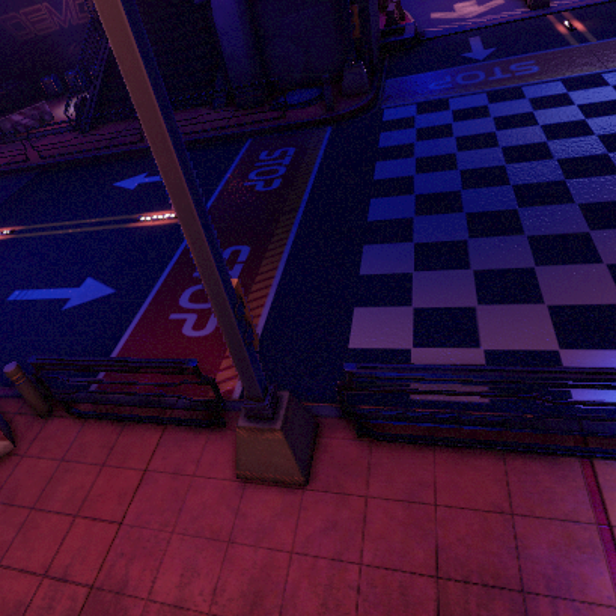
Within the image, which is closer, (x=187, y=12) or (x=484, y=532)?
(x=484, y=532)

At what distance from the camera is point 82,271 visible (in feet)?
35.2

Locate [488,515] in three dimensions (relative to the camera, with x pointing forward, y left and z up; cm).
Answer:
(512, -174, -205)

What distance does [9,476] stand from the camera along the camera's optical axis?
20.8 ft

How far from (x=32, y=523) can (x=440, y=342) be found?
19.5ft

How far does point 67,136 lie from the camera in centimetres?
1972

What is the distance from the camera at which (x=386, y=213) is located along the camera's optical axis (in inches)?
402

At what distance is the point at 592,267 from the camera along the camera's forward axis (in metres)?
7.92

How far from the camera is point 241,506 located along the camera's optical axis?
18.2ft

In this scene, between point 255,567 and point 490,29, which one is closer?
point 255,567

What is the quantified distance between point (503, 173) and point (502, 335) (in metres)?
4.82

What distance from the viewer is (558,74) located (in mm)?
14123

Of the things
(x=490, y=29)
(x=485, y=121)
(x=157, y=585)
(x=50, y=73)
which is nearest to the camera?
(x=157, y=585)

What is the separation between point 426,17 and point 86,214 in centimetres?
1857

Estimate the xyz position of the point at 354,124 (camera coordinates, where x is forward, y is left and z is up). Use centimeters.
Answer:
(1438, -130, 545)

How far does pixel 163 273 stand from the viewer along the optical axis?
32.9 ft

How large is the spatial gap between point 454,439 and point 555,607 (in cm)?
170

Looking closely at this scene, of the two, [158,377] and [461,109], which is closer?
[158,377]

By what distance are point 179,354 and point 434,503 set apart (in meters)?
4.56

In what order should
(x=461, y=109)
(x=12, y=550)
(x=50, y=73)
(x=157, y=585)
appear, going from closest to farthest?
1. (x=157, y=585)
2. (x=12, y=550)
3. (x=461, y=109)
4. (x=50, y=73)

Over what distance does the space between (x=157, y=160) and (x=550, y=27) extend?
1890 centimetres

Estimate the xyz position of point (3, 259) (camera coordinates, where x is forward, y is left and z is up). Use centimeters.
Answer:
(1204, 824, 131)

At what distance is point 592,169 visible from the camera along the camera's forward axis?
1004cm
